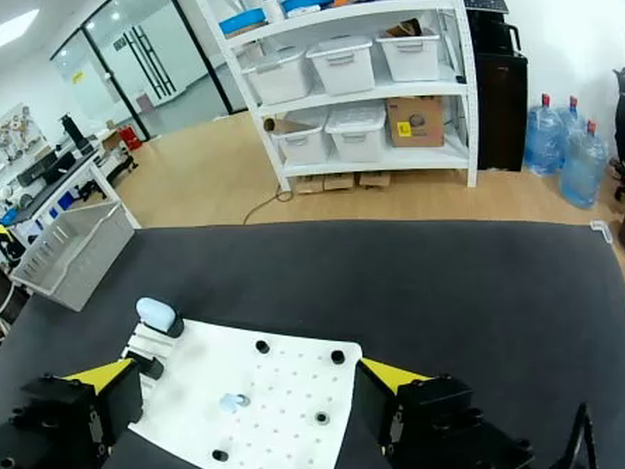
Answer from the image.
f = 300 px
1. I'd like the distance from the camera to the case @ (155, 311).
about 11.5 inches
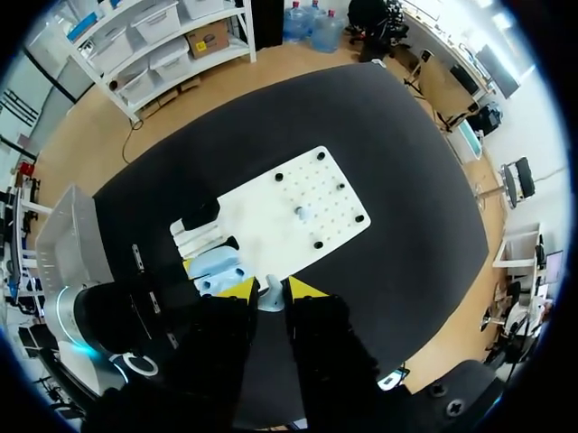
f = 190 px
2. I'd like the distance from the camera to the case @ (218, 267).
about 5.8 inches
